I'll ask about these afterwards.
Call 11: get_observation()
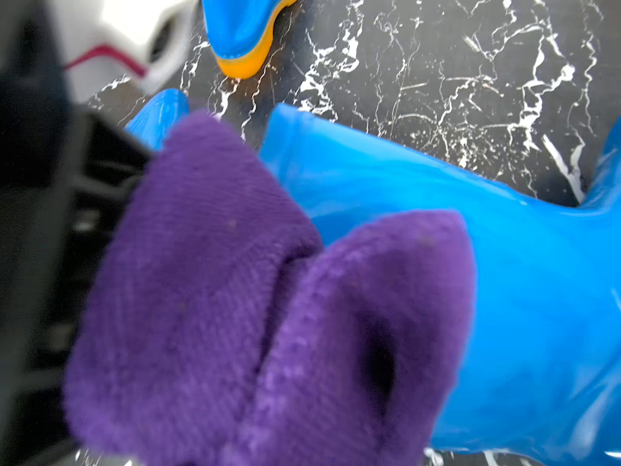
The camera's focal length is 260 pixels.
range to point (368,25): 324 mm.
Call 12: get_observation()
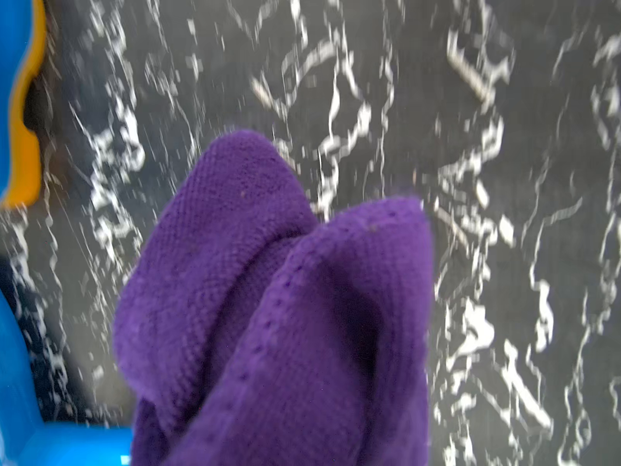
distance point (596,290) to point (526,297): 54 mm.
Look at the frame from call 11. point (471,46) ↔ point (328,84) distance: 162 mm.
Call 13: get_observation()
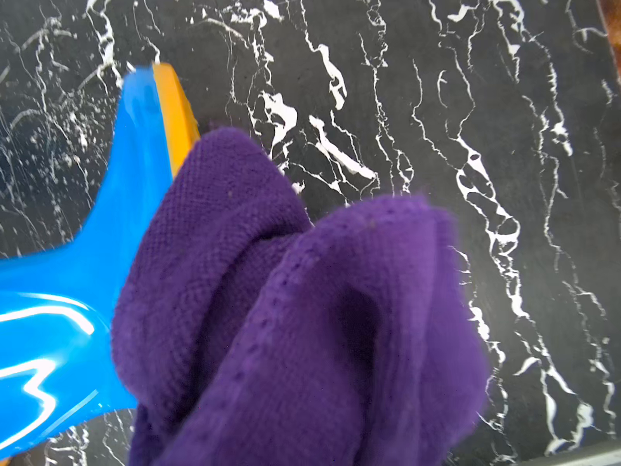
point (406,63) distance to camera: 221 mm.
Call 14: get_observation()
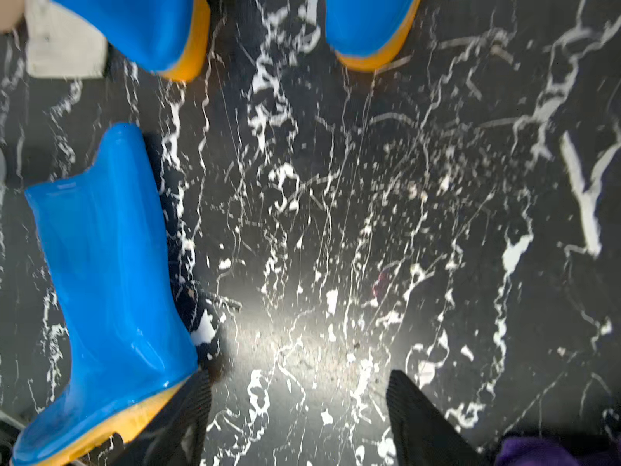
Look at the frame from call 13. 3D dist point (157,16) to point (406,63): 219 mm.
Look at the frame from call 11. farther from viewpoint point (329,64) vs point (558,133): Point (329,64).
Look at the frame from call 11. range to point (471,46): 299 mm.
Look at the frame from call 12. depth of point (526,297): 228 mm.
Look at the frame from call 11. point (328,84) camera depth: 299 mm.
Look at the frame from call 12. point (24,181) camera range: 236 mm.
